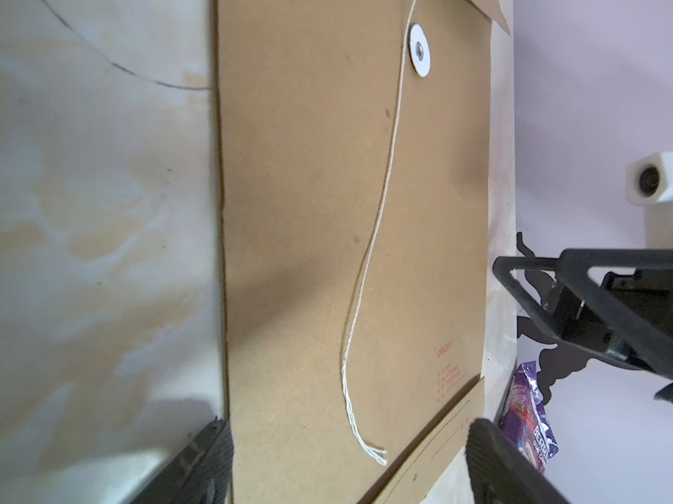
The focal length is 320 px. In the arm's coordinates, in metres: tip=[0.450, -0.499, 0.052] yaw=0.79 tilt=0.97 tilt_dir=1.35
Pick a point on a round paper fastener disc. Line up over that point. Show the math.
Round paper fastener disc: at (419, 48)
Spot straight below the gripper: (290, 415)
Gap right in the image ≈ 0.083 m
Gap up in the image ≈ 0.153 m
Image right, in the arm's axes = (cos(yaw), sin(yaw)) = (cos(0.79), sin(0.79)) = (0.704, 0.710)
Image up, in the arm's axes = (-sin(yaw), cos(yaw)) = (-0.710, 0.704)
Move = gap right × image right + gap up × image up = 0.083 × (0.704, 0.710) + 0.153 × (-0.710, 0.704) = (-0.050, 0.167) m
Goal = tip + move = (0.450, -0.499) + (-0.050, 0.167) = (0.400, -0.332) m
Length of the move = √((-0.050)² + 0.167²) = 0.174 m
Lined up before moving (within 0.02 m)? 0.174 ≥ 0.02, so no
